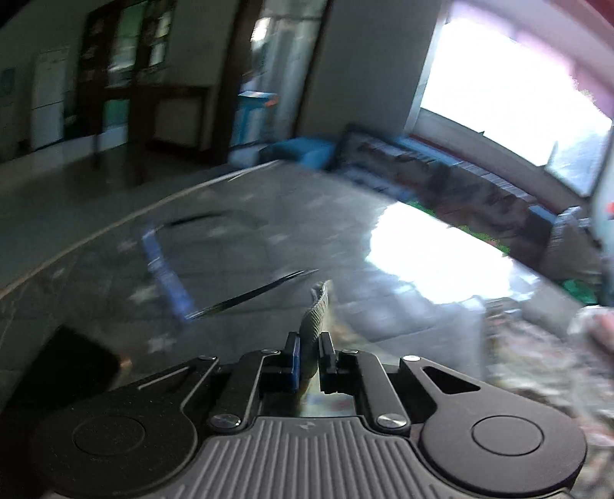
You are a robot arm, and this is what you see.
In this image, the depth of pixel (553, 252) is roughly 144.9 cm.
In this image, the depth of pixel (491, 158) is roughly 205.5 cm.
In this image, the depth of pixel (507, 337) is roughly 31.0 cm.
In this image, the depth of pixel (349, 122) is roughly 187.1 cm.
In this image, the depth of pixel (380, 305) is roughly 30.4 cm.
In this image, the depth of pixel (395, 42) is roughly 146.6 cm.
